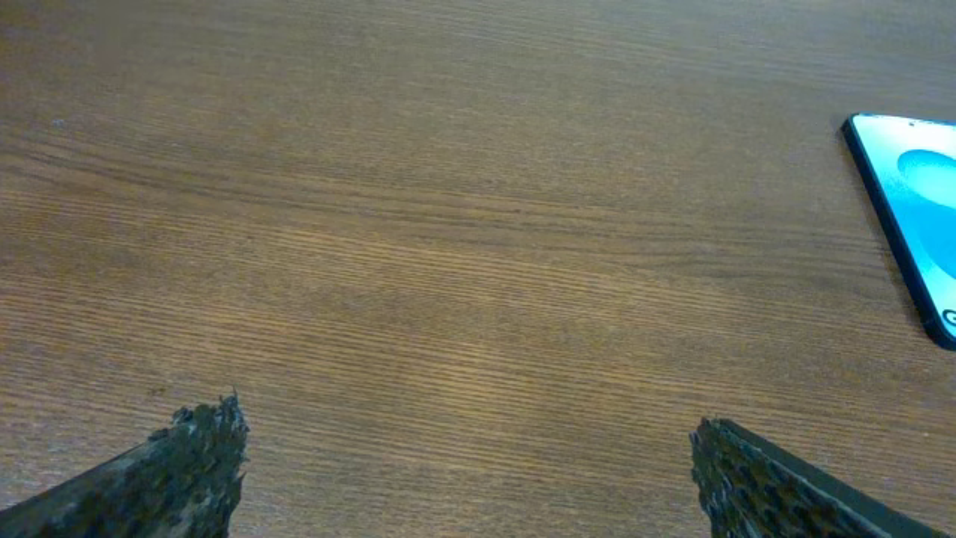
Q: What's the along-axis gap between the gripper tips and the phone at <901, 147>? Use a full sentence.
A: The approach depth from the fingertips to the phone at <901, 147> is about 216 millimetres.
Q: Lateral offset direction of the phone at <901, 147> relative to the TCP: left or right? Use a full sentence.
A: To grasp the phone at <901, 147>, the jaws have to slide right.
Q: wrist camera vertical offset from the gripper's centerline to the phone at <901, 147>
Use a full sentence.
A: Measured in the wrist cam image, the phone at <901, 147>'s vertical distance from the end effector's aim line is 13 millimetres up.
